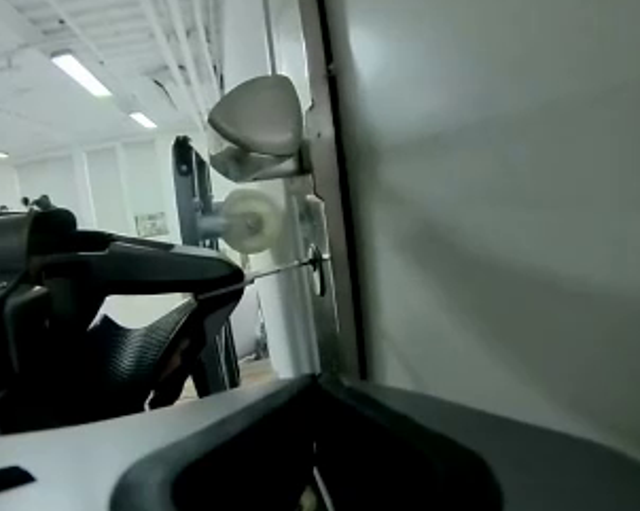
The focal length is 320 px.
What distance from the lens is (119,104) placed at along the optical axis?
11.979 ft

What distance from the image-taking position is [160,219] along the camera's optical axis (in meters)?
5.697

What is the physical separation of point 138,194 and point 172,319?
6418mm

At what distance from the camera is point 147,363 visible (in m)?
0.152

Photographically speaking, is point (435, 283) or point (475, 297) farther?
point (435, 283)

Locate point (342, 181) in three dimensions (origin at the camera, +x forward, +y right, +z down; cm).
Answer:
(18.0, 1.3, -4.2)

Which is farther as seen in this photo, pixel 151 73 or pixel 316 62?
pixel 151 73

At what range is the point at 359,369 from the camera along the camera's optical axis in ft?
0.689

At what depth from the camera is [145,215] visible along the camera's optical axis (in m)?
5.619

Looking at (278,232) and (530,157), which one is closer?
(530,157)

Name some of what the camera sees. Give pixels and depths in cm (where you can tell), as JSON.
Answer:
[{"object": "key", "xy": [278, 272]}, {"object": "plate", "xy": [316, 157], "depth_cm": 17.6}]

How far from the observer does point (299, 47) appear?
6.73 inches

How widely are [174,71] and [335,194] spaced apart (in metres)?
3.276

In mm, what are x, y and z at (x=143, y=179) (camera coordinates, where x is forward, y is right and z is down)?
(5486, -3351, -1386)

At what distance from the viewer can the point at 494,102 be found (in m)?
0.075

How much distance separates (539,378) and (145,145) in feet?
21.670

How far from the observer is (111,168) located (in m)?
5.275

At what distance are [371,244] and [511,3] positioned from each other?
0.125 meters
